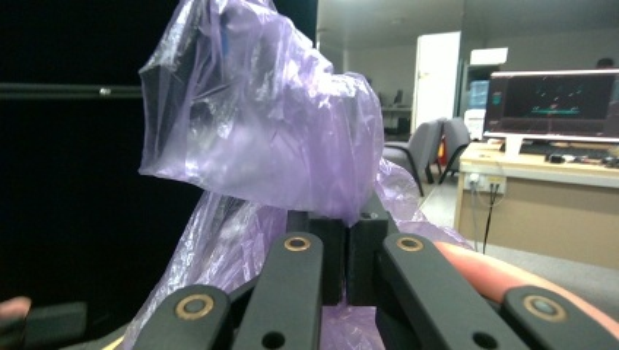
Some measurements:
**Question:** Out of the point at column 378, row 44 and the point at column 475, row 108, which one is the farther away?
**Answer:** the point at column 378, row 44

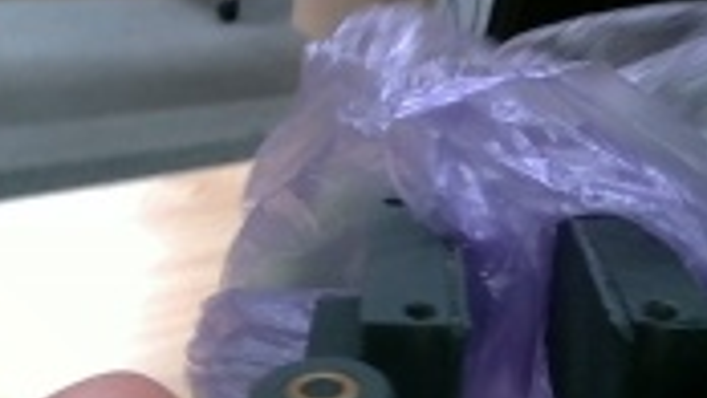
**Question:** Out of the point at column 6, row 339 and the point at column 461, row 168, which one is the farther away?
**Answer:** the point at column 6, row 339

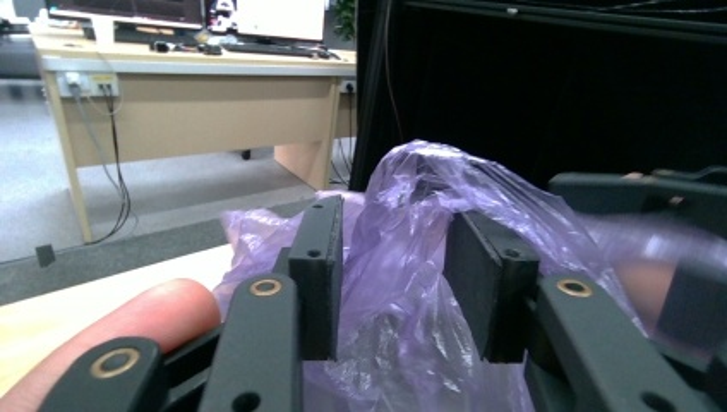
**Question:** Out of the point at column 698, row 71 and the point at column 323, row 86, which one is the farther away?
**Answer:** the point at column 323, row 86

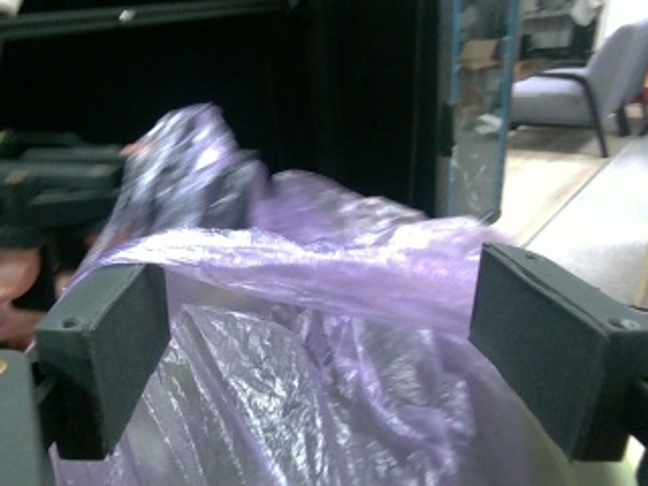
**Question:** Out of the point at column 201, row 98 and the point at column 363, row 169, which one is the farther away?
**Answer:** the point at column 363, row 169

